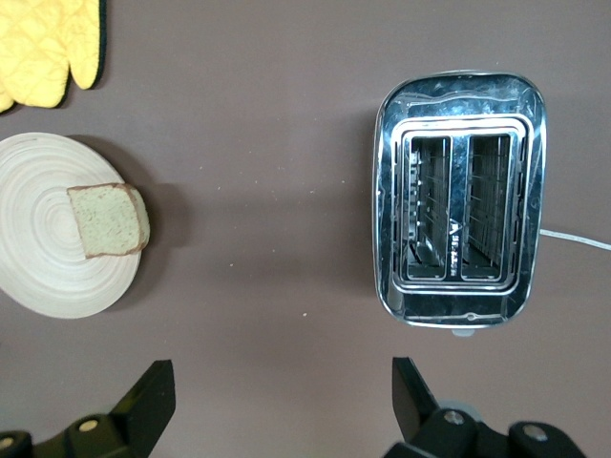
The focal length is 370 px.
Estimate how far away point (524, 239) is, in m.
0.348
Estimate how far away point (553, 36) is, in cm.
46.1
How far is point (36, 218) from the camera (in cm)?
61.7
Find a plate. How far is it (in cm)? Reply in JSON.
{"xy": [48, 276], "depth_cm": 62.7}
